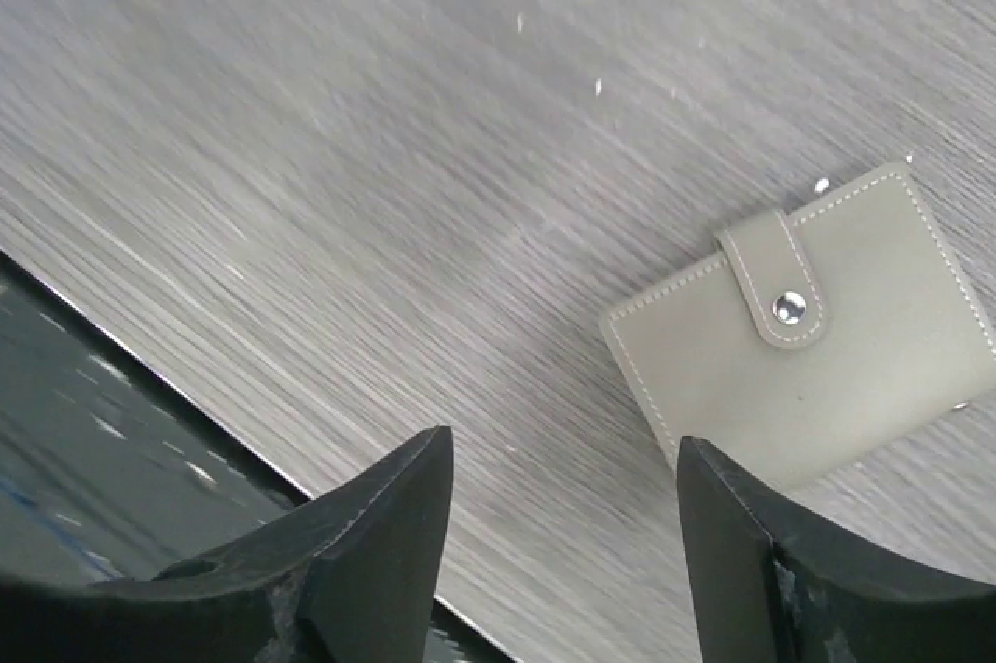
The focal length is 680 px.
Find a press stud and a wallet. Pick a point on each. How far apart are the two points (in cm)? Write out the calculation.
Press stud: pixel (789, 304), depth ≈ 20.1 cm
Wallet: pixel (813, 341), depth ≈ 20.3 cm
Gap in the image plane ≈ 1.4 cm
Depth gap = 20.3 − 20.1 = 0.2 cm
Straight-line distance = √(gap in the image plane² + depth gap²) = √(1.4² + 0.2²) = 1.4 cm
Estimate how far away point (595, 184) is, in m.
0.22
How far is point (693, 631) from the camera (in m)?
0.23
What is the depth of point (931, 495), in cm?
22.0
